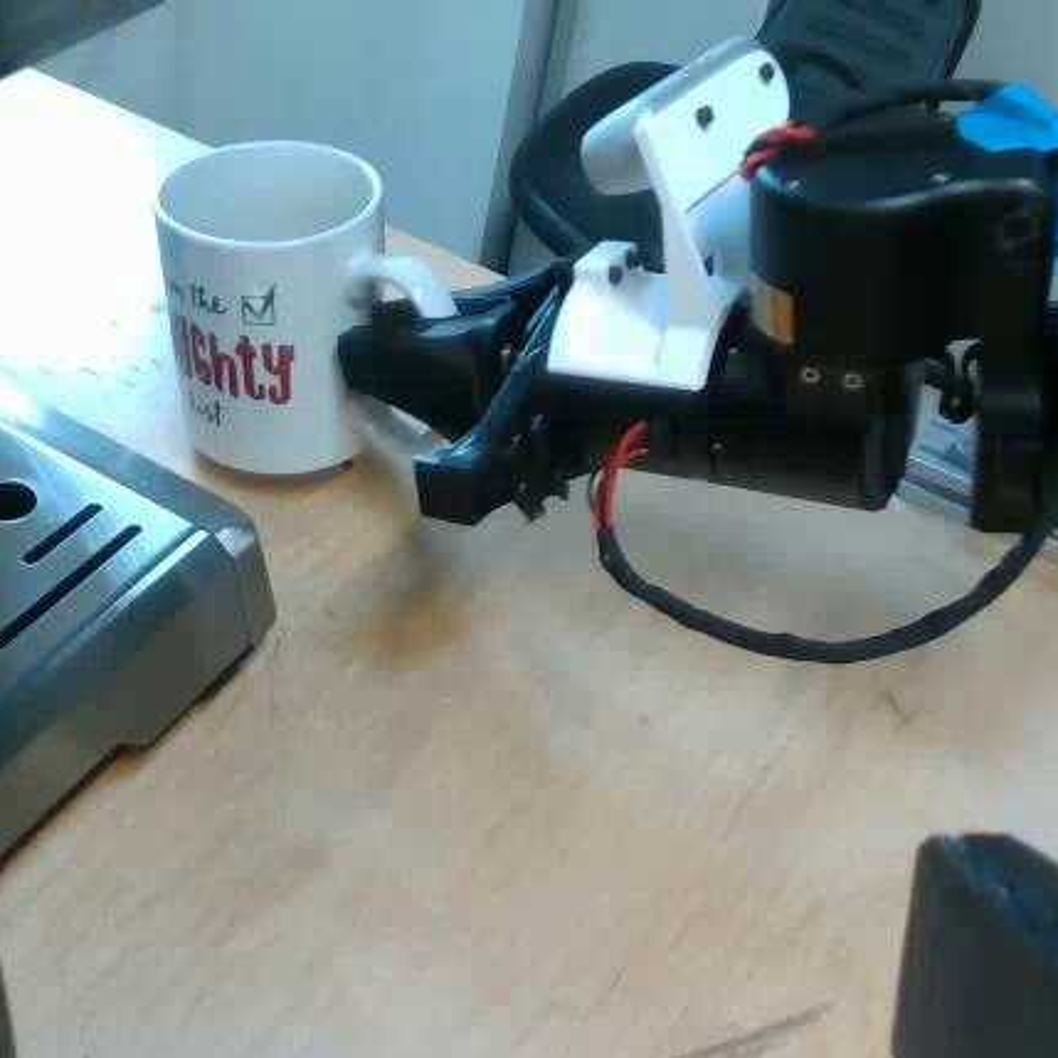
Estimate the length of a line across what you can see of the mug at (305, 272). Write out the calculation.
Physical size ≈ 11.9 cm
Opposite edges: (285, 141), (335, 465)
Apparent size = √((335 - 285)² + (465 - 141)²) = 328 px
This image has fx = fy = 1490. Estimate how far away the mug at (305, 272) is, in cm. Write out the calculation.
Distance = focal length × physical size / apparent size = 1490 × 11.9 / 328 = 54.1 cm
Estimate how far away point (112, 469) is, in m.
0.49
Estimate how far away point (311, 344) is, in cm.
51.6
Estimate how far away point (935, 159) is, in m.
0.36
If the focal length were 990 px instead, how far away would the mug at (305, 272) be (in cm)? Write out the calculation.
Distance = focal length × physical size / apparent size = 990 × 11.9 / 328 = 35.9 cm
